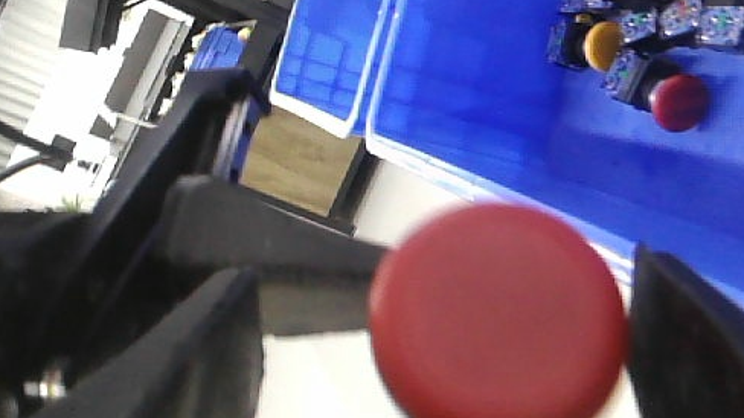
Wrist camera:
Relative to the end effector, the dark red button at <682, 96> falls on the right.
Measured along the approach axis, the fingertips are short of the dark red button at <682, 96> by 35.8cm.
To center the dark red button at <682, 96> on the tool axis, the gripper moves 15.7cm to the right and 9.0cm down.
